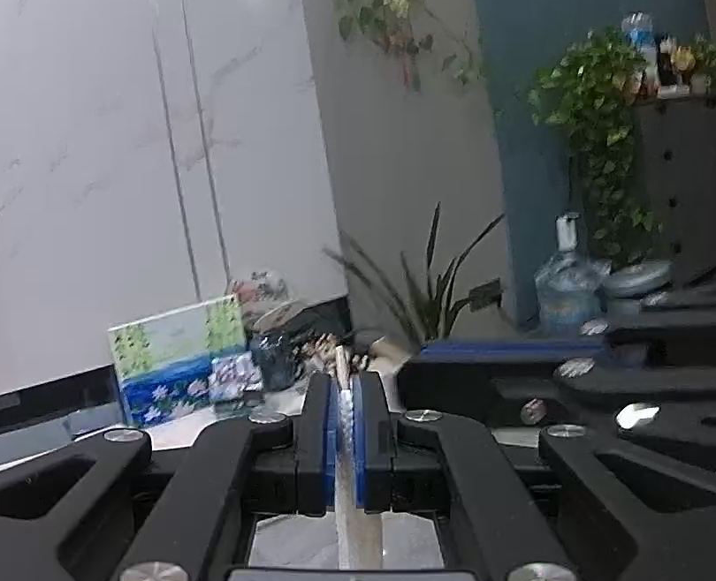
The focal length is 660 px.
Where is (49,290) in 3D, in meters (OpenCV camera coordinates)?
(-0.810, 0.011, 1.602)

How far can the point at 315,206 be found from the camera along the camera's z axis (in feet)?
6.65

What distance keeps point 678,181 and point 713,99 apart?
0.62 meters

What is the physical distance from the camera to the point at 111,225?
1.68 m

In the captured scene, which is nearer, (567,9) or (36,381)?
(36,381)

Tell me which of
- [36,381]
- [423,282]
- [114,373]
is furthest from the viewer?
[423,282]

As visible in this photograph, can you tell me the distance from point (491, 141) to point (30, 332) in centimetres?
174.4

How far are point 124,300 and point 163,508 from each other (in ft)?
5.75

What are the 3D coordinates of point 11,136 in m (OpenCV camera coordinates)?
(-0.897, -0.384, 1.507)

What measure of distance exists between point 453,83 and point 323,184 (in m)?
0.68

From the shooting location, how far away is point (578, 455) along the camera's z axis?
0.304ft

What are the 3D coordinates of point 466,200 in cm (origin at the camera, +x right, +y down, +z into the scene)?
(39.7, -32.5, 237.6)

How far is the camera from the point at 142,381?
172.4cm

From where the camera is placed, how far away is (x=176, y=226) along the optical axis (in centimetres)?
178.9

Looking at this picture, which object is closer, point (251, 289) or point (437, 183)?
point (251, 289)

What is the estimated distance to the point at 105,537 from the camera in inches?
3.06

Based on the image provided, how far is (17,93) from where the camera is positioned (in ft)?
4.92

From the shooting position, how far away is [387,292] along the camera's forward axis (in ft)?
6.98

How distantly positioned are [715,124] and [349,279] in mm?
2119

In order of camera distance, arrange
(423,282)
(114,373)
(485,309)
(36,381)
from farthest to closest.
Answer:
(485,309)
(423,282)
(114,373)
(36,381)

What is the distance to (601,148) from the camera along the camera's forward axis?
8.186 ft

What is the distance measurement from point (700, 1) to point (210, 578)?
4.29 meters

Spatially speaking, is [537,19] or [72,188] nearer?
[72,188]
